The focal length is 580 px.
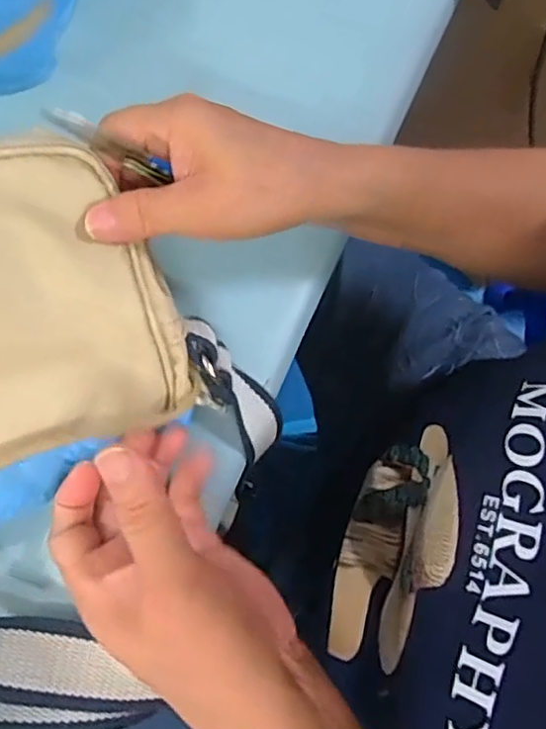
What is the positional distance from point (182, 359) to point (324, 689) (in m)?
0.139

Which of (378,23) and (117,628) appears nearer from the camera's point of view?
(117,628)

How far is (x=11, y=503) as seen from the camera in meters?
0.262

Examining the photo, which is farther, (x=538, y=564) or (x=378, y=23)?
(x=378, y=23)

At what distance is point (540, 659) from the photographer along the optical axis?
0.740ft

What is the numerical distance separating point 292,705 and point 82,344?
0.155 m

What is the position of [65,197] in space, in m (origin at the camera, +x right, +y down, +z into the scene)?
(-0.090, -0.073, 0.228)

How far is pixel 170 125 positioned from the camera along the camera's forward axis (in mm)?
223

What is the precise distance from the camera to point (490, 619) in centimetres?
24.2

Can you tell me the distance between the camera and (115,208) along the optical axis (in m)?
0.230

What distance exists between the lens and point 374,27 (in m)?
0.392

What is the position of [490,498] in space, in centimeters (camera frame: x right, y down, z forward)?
(8.5, 4.9, 26.3)

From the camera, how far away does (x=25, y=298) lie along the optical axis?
0.763 feet

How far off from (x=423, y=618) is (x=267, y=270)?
0.178m

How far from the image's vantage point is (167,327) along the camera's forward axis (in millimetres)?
260

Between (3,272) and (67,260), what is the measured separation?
0.027 metres

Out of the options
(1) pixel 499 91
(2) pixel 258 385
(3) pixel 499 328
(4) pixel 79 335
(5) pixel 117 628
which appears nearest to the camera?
(5) pixel 117 628

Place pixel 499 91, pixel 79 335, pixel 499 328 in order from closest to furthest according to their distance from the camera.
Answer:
1. pixel 79 335
2. pixel 499 328
3. pixel 499 91

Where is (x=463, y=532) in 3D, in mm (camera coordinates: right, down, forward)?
(75, 64, 266)

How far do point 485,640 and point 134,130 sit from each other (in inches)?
9.33

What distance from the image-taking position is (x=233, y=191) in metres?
0.228

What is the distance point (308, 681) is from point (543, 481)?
0.117m

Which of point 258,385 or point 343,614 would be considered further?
point 343,614
